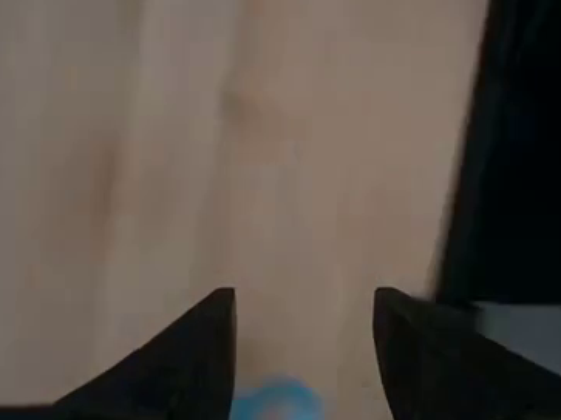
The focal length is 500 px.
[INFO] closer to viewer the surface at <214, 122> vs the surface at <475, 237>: The surface at <214, 122>.
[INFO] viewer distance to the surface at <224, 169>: 27.3 centimeters.
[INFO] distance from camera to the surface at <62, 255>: 25.2 centimeters.
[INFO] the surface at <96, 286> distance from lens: 25.9 centimeters.
